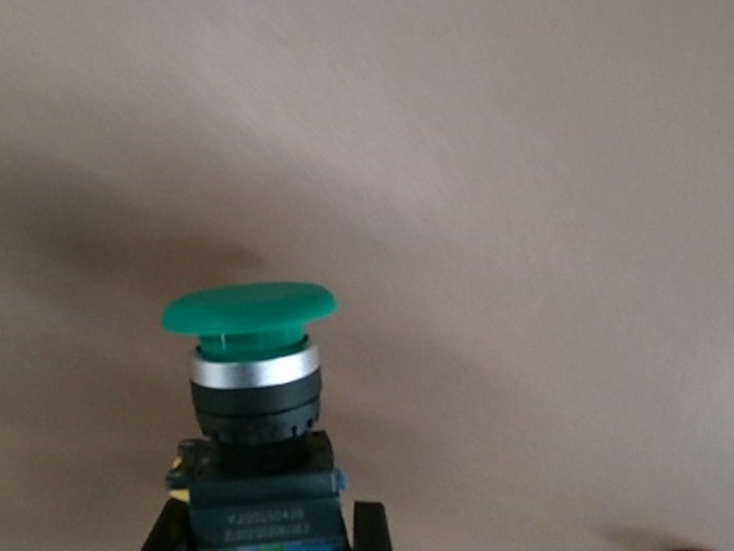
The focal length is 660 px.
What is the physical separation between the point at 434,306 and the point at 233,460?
9.5cm

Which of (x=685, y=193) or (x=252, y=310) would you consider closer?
(x=252, y=310)

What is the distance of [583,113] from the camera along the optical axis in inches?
8.42

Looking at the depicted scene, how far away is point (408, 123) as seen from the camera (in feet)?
0.668

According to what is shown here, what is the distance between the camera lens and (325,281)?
207mm

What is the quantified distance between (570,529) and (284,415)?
14.8 centimetres

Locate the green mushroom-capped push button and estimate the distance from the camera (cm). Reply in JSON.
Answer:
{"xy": [250, 386], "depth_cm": 13.9}

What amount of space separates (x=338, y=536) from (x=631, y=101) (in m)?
0.162

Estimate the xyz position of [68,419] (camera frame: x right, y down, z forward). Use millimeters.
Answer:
(-94, 45, 199)

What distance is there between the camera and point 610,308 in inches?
8.97

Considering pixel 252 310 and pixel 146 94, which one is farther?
pixel 146 94

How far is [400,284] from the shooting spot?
21.2cm

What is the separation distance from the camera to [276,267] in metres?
0.203

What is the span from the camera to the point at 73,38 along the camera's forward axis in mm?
181

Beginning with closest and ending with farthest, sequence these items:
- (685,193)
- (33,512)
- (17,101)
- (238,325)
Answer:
(238,325) → (17,101) → (33,512) → (685,193)

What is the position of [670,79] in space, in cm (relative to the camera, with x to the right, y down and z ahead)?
(9.6, -6.2, 21.7)

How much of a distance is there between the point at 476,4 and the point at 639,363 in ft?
0.431

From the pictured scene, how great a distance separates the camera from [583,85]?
8.35 inches
